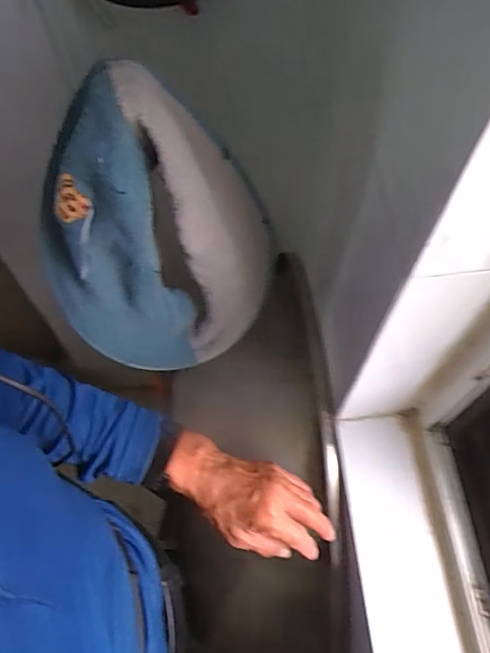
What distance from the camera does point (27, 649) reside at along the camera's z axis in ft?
0.786

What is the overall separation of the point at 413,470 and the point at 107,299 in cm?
38.8

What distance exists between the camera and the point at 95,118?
0.348 m

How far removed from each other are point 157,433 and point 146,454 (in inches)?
0.96

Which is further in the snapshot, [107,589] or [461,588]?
[461,588]

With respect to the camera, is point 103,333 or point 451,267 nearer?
point 451,267

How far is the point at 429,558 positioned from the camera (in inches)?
21.07

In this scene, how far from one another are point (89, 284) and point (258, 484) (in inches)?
10.22

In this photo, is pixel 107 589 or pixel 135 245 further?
pixel 135 245

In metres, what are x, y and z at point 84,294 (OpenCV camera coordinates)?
(-0.165, -0.033, 0.517)

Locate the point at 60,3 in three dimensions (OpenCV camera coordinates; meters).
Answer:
(-0.216, -0.378, 0.587)

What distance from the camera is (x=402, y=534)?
0.549m

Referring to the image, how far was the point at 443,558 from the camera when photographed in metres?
0.535

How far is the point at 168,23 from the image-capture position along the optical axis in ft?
1.997

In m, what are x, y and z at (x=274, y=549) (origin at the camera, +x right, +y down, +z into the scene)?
(0.030, 0.229, 0.516)

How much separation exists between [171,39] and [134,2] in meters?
0.059

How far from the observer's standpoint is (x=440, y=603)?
51.4 cm

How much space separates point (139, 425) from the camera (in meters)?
0.511

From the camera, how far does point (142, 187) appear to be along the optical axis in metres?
0.396

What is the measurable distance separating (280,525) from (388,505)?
5.80 inches

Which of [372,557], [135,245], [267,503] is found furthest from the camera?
[372,557]

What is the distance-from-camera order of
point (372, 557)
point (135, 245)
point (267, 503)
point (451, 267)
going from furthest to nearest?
point (372, 557), point (267, 503), point (135, 245), point (451, 267)

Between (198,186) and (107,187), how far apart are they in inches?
2.99
